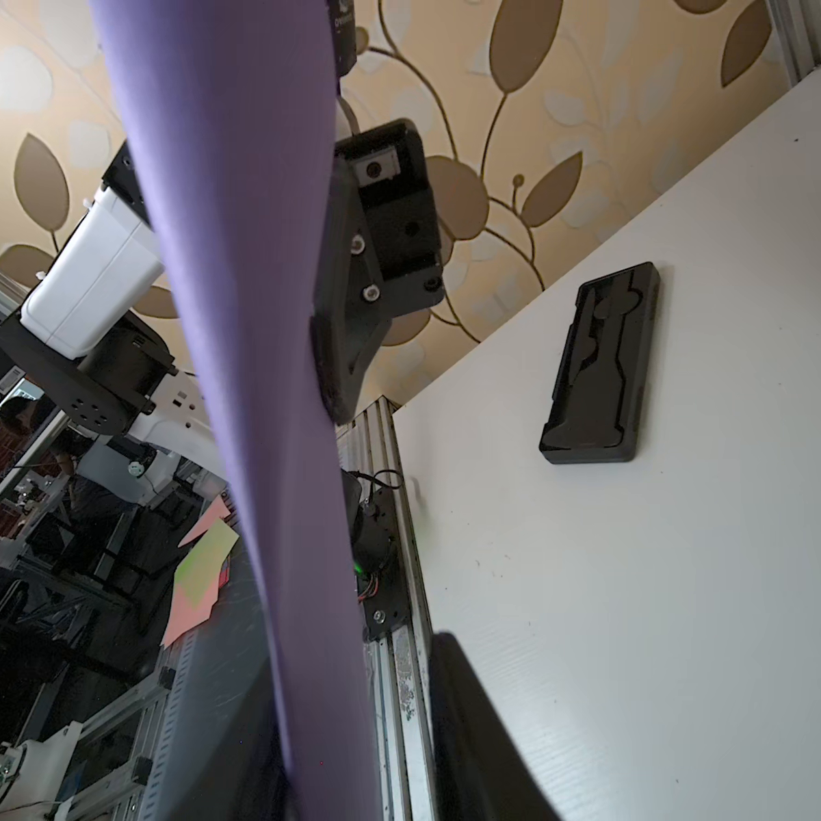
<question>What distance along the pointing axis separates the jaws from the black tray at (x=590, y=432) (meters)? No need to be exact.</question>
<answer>0.35 meters</answer>
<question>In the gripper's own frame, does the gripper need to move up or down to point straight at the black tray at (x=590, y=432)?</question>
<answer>down</answer>
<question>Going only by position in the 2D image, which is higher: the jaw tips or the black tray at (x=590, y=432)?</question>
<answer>the black tray at (x=590, y=432)</answer>
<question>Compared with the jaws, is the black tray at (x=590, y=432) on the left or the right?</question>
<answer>right</answer>
